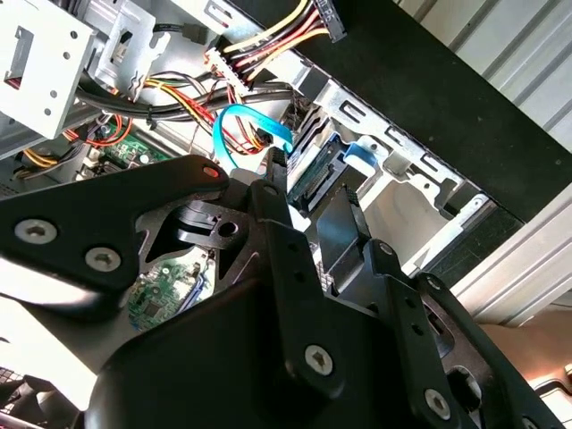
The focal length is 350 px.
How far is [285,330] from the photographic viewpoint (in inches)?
2.67

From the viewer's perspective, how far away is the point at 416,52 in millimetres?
141

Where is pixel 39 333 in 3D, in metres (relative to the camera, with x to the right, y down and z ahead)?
(-0.044, 0.022, 0.063)

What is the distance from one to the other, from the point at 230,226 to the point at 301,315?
0.158 ft

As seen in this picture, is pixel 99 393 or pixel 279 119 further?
pixel 279 119

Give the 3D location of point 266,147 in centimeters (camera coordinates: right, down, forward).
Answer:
(-1.6, -5.7, 31.3)

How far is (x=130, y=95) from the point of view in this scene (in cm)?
26.6

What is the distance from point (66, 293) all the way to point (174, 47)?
0.29 meters

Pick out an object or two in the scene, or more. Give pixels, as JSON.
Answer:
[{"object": "flat blue cable", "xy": [221, 134]}]

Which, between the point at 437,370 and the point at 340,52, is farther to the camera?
the point at 340,52

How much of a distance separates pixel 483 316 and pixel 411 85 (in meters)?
0.38

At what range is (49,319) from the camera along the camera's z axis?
0.06 m

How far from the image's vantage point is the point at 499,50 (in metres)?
0.30

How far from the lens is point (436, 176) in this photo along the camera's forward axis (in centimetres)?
17.1

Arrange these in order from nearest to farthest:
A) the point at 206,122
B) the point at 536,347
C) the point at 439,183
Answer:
the point at 439,183 → the point at 206,122 → the point at 536,347

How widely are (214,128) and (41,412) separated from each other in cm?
32.1

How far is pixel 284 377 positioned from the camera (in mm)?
62

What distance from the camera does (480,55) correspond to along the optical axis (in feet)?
0.98
